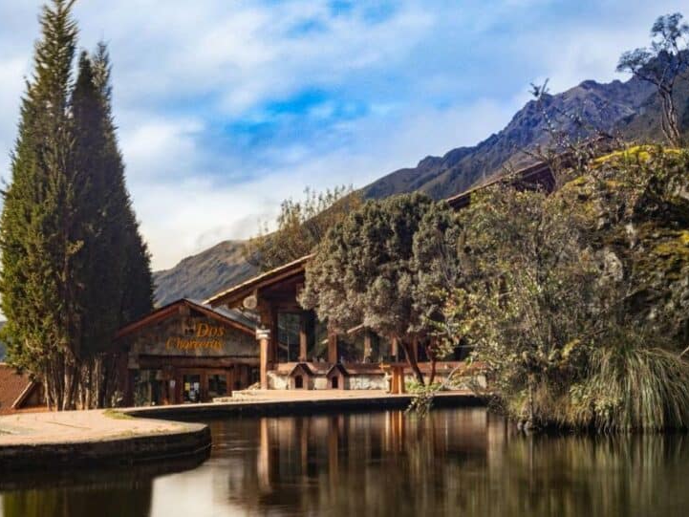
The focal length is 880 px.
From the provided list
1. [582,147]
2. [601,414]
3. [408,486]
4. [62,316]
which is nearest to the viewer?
[408,486]

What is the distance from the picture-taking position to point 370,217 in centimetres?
2503

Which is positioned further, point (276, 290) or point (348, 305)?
point (276, 290)

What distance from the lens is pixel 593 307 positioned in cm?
1384

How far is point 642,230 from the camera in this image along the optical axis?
15.4 m

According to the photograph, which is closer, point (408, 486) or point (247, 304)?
point (408, 486)

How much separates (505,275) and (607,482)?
20.5 ft

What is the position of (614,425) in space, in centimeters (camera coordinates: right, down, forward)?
(399, 247, 1297)

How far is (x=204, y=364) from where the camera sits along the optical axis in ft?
107

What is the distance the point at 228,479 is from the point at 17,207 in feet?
73.0

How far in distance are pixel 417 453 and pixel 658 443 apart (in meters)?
3.26

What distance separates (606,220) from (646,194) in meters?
0.88

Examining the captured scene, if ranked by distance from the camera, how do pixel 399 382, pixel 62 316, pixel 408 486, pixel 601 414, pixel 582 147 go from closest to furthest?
pixel 408 486 → pixel 601 414 → pixel 582 147 → pixel 399 382 → pixel 62 316

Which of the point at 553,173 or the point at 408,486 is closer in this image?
the point at 408,486

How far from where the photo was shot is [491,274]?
15.5 metres

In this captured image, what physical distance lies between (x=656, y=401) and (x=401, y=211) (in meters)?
12.8

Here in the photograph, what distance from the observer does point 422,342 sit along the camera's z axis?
24.5 metres

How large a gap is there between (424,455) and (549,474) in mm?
2300

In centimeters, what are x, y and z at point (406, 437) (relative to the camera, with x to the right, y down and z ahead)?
(98, 281, 1383)

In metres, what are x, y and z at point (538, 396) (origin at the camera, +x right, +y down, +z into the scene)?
(3.07, 2.18, 13.92)

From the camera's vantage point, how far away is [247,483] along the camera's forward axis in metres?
9.45

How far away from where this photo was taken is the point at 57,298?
28.7 metres

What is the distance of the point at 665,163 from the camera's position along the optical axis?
15.9 meters
